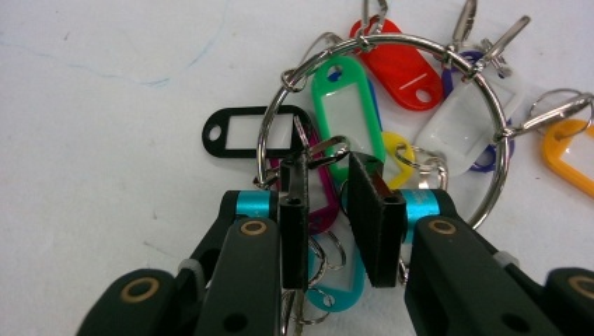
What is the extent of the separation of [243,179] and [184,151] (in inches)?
1.16

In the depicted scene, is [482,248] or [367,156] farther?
[367,156]

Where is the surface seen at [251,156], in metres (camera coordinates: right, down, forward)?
(-0.019, -0.005, 0.126)

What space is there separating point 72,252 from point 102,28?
4.21 inches

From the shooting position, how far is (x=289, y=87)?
0.129 meters

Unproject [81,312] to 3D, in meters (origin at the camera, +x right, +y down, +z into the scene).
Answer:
(-0.088, 0.060, 0.124)

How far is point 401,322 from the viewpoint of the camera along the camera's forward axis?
10.9 centimetres

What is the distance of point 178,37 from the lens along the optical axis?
5.63 inches

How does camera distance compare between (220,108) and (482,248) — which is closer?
(482,248)

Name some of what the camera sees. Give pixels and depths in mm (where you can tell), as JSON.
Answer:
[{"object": "white mat", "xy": [105, 174], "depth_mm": 134}, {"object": "black tag", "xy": [241, 130], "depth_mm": 130}, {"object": "green tag", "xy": [338, 111], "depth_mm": 119}, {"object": "small metal clasp", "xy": [322, 149], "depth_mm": 98}, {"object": "large metal ring", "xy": [491, 105]}]

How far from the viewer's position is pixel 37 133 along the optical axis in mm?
142

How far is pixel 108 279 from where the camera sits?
0.125 metres

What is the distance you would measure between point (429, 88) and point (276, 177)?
7.1 centimetres

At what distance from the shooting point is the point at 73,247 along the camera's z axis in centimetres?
12.9

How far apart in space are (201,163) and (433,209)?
0.093m

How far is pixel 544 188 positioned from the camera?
112 mm

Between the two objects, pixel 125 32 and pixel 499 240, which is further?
pixel 125 32

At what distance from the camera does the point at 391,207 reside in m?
0.072
